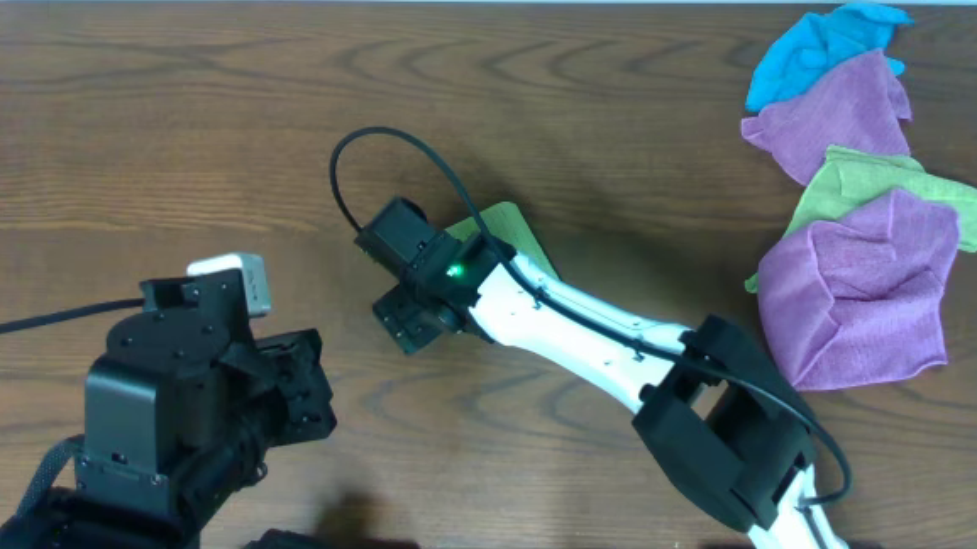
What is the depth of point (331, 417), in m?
0.507
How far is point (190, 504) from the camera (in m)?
0.408
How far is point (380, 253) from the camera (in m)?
0.681
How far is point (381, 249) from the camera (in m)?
0.678
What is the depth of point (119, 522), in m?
0.371
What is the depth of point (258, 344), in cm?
51.2
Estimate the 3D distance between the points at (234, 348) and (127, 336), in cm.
13.3
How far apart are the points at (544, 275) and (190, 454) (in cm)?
27.8
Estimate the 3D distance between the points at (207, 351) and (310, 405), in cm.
12.2
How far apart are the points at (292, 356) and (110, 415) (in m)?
0.131
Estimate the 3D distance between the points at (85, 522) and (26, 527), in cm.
2.4
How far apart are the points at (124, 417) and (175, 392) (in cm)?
2.4
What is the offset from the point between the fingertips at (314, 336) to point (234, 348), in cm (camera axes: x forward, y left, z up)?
-7.9, 3.1, -0.2
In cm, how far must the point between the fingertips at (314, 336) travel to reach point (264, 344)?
8.9
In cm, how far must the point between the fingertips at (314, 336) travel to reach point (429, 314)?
9.2
